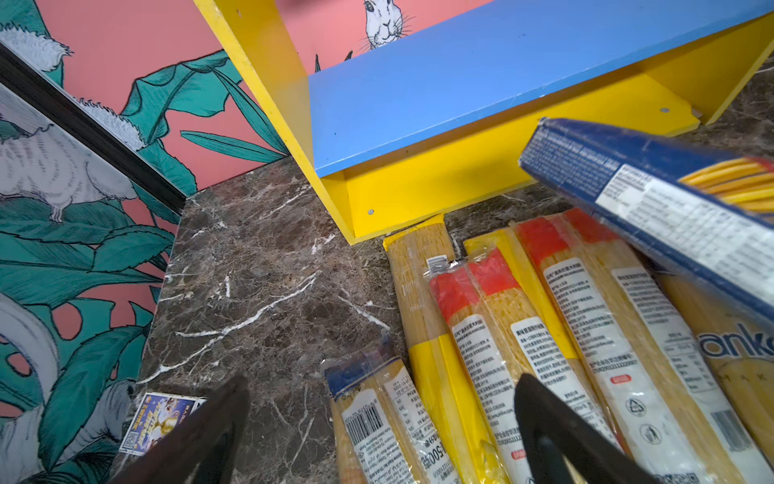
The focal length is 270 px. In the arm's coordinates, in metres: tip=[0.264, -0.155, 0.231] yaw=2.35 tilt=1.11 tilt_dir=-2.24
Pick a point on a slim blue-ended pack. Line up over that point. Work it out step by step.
Slim blue-ended pack: at (686, 199)
Where the gripper would land: (426, 421)
Error right in the image ≈ 0.146 m
Error up in the image ≈ 0.074 m
Image right, in the arm's axes = (cos(yaw), sin(yaw)) = (cos(2.35), sin(2.35)) = (-0.703, 0.711)
Image up, in the arm's axes = (-sin(yaw), cos(yaw)) = (-0.711, -0.703)
Move = error right × image right + error up × image up = 0.146 × (-0.703, 0.711) + 0.074 × (-0.711, -0.703) = (-0.155, 0.052) m
New position = tip + move = (0.264, -0.155) + (-0.155, 0.052) = (0.109, -0.103) m
Length of the move = √((-0.155)² + 0.052²) = 0.163 m
Lined up before moving (within 0.02 m)? 0.163 ≥ 0.02, so no
